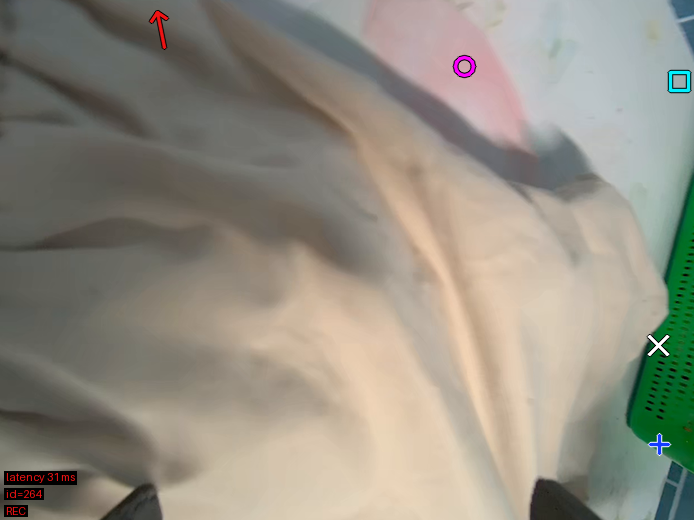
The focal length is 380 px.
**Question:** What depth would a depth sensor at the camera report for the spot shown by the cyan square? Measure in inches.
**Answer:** Somewhere near 15.5 in.

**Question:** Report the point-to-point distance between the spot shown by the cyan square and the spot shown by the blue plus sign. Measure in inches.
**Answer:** About 14.0 in apart.

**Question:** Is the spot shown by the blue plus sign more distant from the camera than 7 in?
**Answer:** Yes

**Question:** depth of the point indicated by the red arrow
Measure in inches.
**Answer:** Roughly 5.2 in from the viewpoint.

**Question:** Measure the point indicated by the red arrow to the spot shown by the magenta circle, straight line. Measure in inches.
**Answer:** Around 6.3 in.

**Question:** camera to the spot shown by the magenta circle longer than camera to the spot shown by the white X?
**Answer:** No

